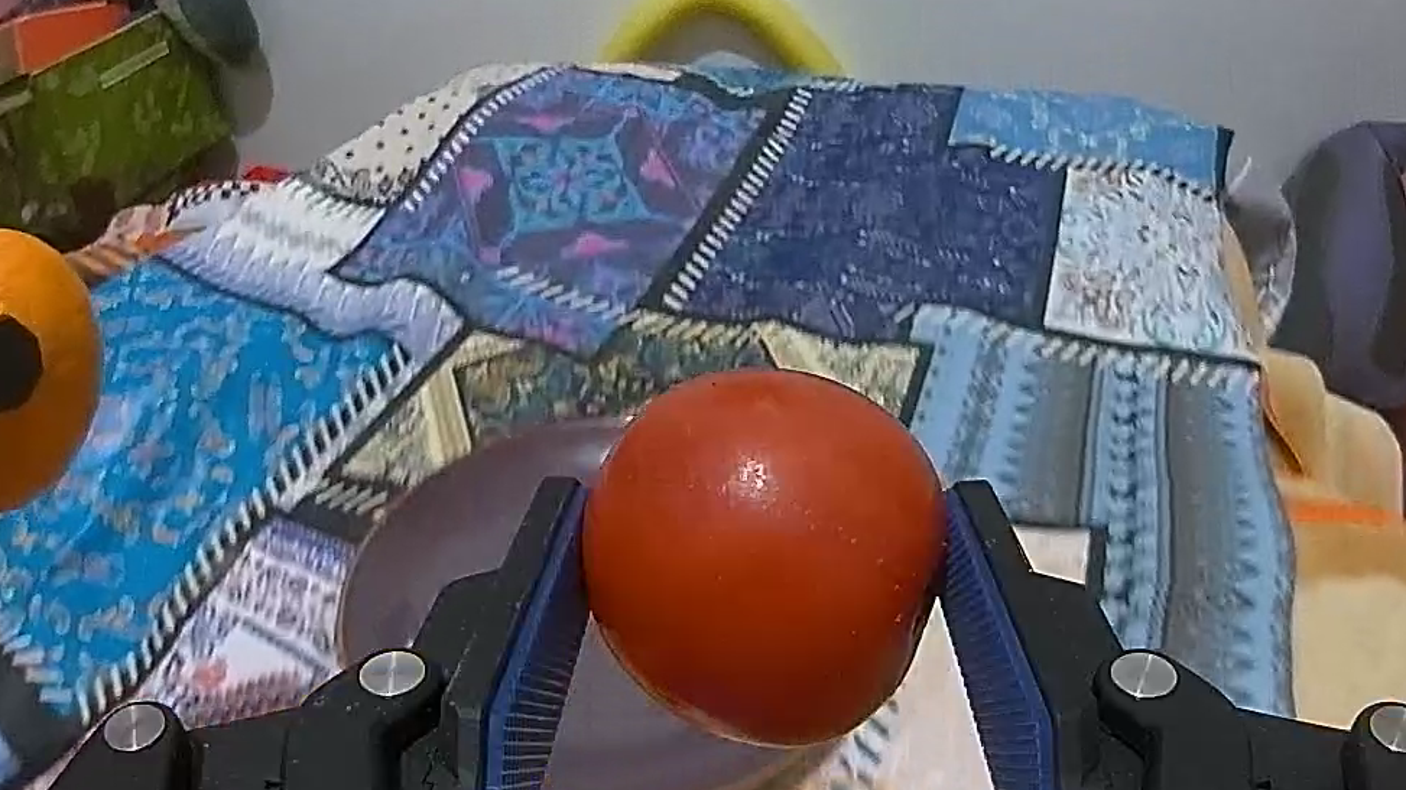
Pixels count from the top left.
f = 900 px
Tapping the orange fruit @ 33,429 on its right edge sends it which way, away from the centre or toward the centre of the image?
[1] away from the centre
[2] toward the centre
[1]
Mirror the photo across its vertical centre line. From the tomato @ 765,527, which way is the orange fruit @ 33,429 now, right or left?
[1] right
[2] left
[1]
